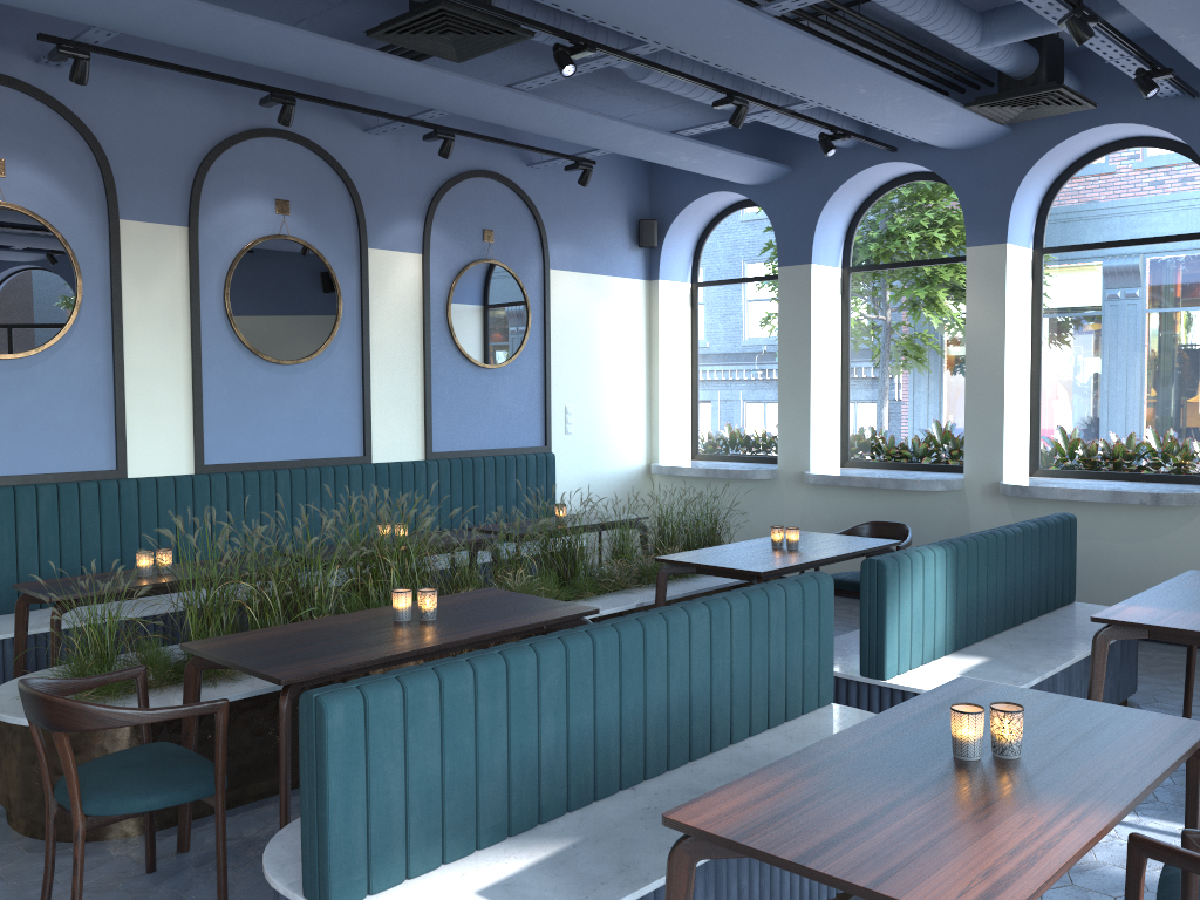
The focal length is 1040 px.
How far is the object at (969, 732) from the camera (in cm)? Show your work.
Endpoints: (968, 703), (966, 760)
Real span ≈ 13.8 cm
Span in pixels = √((968 - 966)² + (760 - 703)²) = 57 px
Distance from the camera = focal length · real span / span in pixels = 1040 · 13.8 / 57 = 251.8 cm
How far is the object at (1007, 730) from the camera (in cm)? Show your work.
Endpoints: (1007, 702), (1005, 758)
Real span ≈ 13.7 cm
Span in pixels = √((1007 - 1005)² + (758 - 702)²) = 56 px
Distance from the camera = focal length · real span / span in pixels = 1040 · 13.7 / 56 = 254.4 cm
